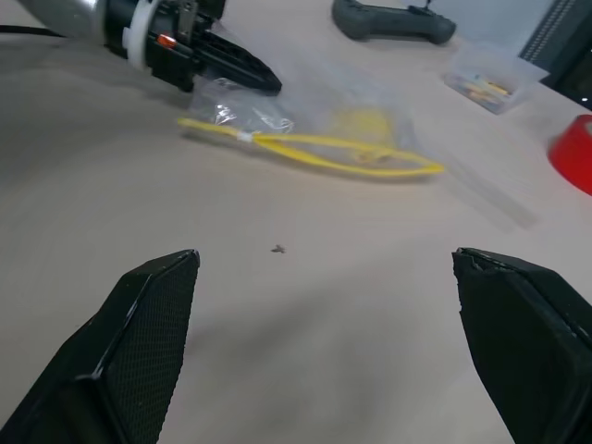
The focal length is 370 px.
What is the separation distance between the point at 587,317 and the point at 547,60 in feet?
3.200

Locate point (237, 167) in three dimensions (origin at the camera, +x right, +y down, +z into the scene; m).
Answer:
(-0.041, -0.041, 0.275)

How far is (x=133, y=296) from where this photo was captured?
0.226ft

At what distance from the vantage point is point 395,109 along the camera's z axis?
1.304ft

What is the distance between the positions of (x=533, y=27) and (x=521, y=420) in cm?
99.6

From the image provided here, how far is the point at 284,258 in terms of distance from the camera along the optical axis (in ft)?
0.745

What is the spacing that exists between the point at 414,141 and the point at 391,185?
0.081m

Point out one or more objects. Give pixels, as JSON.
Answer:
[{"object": "table", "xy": [304, 277]}]

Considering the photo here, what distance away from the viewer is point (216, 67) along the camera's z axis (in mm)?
282

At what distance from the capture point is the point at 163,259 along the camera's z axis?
8.8 cm

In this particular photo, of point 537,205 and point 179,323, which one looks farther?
point 537,205

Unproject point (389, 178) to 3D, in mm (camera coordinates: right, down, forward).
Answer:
(84, -38, 312)

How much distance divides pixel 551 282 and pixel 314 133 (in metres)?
0.271

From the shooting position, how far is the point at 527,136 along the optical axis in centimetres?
45.3

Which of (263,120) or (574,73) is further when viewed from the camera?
(574,73)

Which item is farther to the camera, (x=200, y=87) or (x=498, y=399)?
(x=200, y=87)

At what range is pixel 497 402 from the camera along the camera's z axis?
7.6 centimetres

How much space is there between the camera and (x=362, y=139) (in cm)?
33.3
